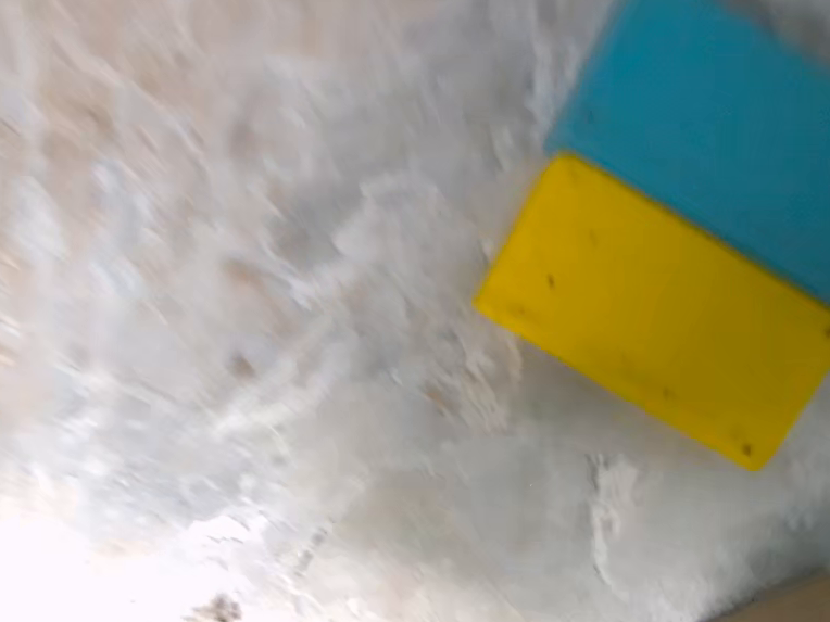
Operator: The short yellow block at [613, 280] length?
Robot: 60 millimeters
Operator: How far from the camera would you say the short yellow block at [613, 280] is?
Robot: 128 millimeters
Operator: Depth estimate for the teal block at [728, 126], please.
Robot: 122 millimeters
